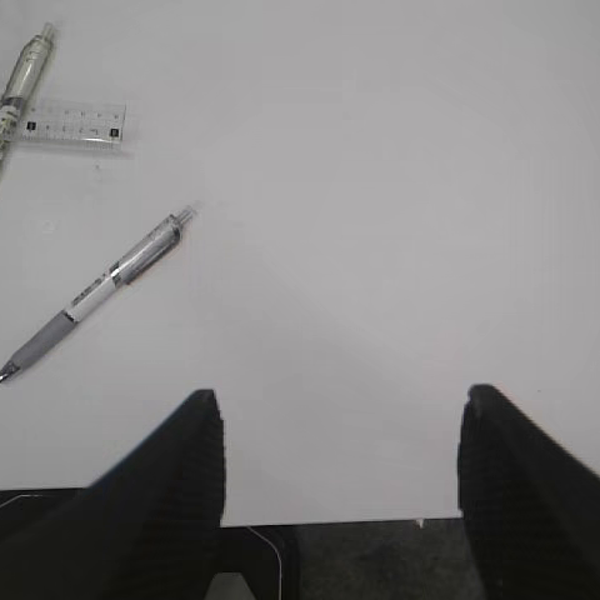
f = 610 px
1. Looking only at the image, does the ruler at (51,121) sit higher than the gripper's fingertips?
yes
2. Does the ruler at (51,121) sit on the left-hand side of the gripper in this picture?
yes
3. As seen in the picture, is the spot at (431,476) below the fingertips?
yes
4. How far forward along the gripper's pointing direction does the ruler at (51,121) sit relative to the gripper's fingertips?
approx. 30.1 centimetres
